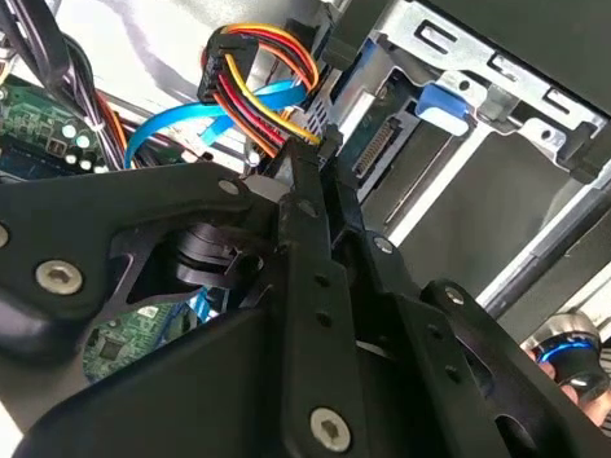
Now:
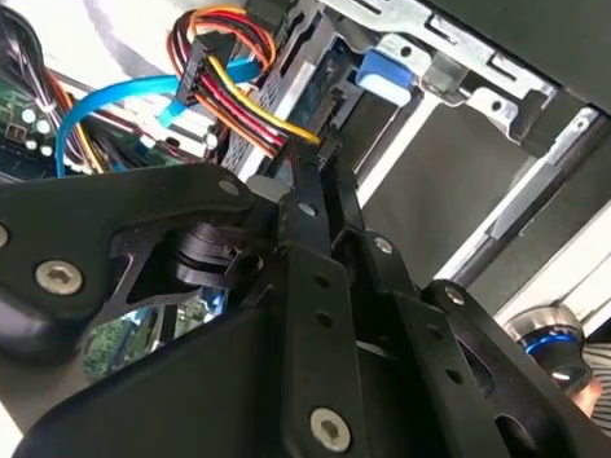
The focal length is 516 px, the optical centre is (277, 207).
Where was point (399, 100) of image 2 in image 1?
[454, 129]
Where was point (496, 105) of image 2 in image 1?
[545, 134]
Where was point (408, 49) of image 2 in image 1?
[466, 83]
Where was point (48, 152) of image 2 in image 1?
[87, 166]
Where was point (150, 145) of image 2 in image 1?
[191, 160]
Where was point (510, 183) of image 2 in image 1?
[550, 204]
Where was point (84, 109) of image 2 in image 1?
[145, 133]
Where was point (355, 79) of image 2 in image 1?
[414, 110]
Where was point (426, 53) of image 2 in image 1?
[483, 87]
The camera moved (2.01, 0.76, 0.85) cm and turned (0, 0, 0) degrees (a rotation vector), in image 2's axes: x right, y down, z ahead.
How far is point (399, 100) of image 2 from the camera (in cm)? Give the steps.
Match in image 1: (454, 129)
Lens distortion: small
With the camera's turn undone = (454, 129) rotated by (0, 0, 0) degrees = (454, 129)
Disparity in x = 454 - 399 = 55 px
Pixels from centre = 454 - 277 = 177 px
Depth = (focal length * move right - pixels from centre * move ahead) / disparity = (516 * 2.01 - 177 * 0.85) / 55 = (1037.16 - 150.45) / 55 = 886.71 / 55 = 16.1 cm
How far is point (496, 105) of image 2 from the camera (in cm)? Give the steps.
Match in image 1: (545, 134)
Lens distortion: small
With the camera's turn undone = (545, 134) rotated by (0, 0, 0) degrees = (545, 134)
Disparity in x = 545 - 496 = 49 px
Pixels from centre = 545 - 277 = 268 px
Depth = (focal length * move right - pixels from centre * move ahead) / disparity = (516 * 2.01 - 268 * 0.85) / 49 = (1037.16 - 227.8) / 49 = 809.36 / 49 = 16.5 cm
